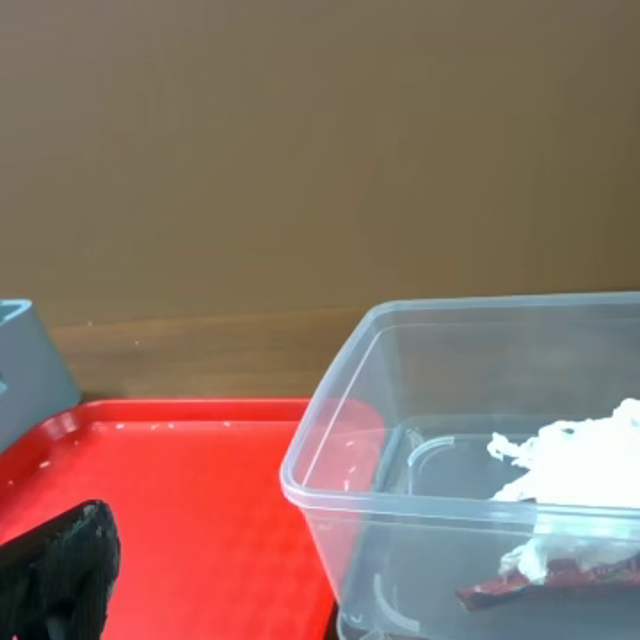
Operator: The red tray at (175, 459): still ahead of the fingertips after they advance 0.2 metres in the direction they face?
Robot: yes
Operator: The gripper needs to line up with the red tray; what side-to-side move does that take?
Robot: left: 0.164 metres
